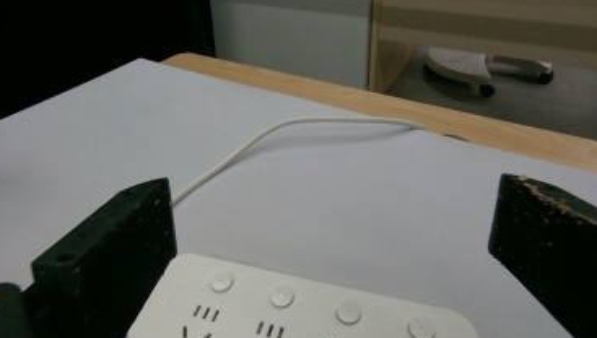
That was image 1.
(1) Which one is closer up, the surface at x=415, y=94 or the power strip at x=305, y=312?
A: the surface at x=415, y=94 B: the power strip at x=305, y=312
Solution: B
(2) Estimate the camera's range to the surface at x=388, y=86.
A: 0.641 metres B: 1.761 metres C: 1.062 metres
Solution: B
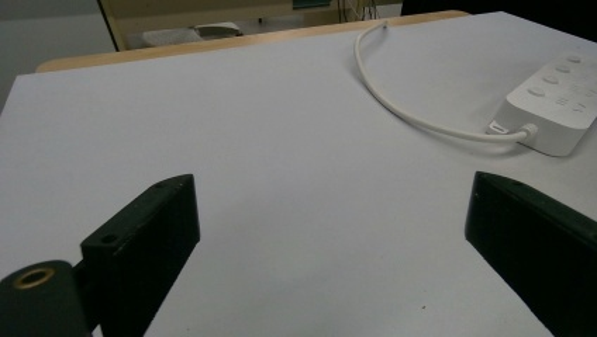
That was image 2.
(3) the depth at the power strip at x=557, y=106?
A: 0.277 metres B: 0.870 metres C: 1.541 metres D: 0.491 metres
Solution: A
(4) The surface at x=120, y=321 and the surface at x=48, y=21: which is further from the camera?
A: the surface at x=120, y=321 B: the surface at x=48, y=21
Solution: B
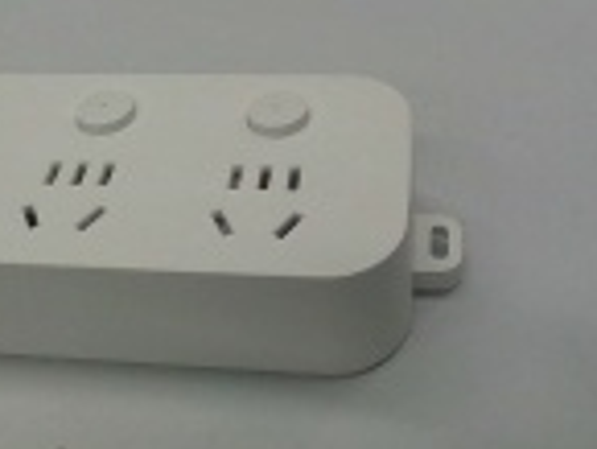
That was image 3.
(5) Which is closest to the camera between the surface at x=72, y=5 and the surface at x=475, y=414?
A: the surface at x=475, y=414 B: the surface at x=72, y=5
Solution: A
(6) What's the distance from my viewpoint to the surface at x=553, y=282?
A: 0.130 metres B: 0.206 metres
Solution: B
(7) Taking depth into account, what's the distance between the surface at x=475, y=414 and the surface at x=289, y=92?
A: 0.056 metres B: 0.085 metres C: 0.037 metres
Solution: B
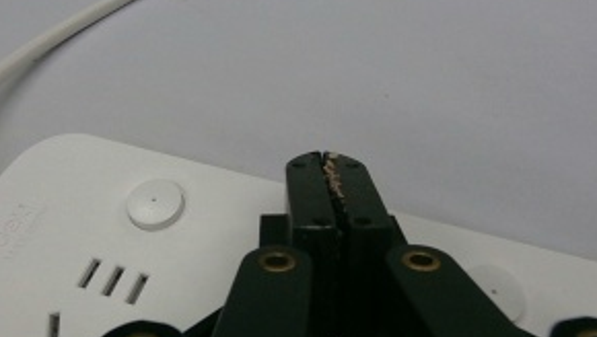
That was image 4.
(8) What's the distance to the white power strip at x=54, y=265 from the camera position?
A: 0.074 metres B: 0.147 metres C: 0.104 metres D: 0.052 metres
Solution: C
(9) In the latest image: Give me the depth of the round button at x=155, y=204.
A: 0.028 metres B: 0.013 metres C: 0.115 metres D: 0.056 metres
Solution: C
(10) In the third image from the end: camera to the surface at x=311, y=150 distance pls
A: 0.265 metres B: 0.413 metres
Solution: A
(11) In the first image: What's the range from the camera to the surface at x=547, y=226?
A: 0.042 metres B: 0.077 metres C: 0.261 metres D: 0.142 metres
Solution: B
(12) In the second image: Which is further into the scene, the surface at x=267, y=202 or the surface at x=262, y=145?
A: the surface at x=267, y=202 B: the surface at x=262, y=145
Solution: B
